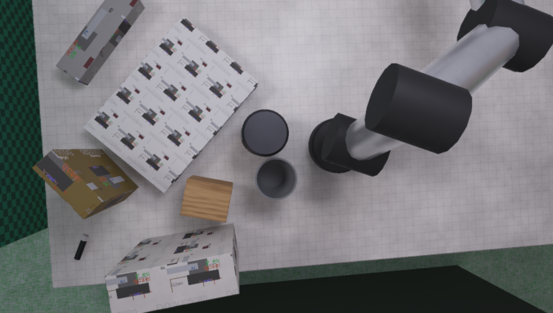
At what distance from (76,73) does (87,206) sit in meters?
0.252

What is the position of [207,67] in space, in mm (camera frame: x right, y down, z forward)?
(-118, -152, 656)

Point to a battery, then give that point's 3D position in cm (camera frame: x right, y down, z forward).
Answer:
[81,247], at (-33.7, 15.7, 66.5)

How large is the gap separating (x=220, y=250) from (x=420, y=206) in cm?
41.4

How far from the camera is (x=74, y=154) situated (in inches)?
21.35

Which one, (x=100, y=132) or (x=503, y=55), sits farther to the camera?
(x=100, y=132)

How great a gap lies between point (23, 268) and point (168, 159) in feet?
3.463

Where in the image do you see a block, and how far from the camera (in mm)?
(207, 198), 610 mm

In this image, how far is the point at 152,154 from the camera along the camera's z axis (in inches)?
25.58

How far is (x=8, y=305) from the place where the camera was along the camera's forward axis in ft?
4.398

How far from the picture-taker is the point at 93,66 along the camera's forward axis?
64.3 centimetres

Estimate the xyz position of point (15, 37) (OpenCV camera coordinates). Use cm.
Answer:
(-81.1, -37.1, 119.8)

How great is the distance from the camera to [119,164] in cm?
67.8

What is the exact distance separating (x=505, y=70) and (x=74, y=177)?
0.776m

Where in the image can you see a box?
(176, 270)

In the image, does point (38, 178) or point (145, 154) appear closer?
point (145, 154)

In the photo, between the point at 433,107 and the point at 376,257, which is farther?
the point at 376,257

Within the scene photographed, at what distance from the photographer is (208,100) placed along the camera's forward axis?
0.658 meters

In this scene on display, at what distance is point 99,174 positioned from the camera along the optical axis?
56.6cm

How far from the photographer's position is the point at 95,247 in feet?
2.222

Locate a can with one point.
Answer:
(265, 133)
